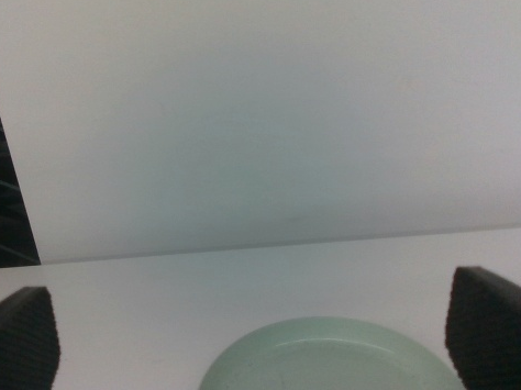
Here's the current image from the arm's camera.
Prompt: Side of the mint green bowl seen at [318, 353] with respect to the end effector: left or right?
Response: Right

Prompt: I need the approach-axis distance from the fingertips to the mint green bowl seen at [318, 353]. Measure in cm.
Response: 22.9 cm

